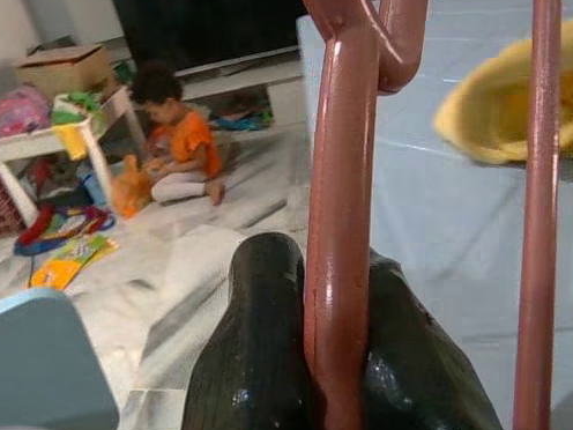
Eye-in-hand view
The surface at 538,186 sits 0.14 m from the camera.
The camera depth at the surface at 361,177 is 0.07 m.
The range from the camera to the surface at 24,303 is 0.41 m.
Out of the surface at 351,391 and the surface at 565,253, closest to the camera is the surface at 351,391.
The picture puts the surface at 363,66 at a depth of 0.07 m.
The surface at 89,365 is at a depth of 0.45 m.
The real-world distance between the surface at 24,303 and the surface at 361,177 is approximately 0.43 m.
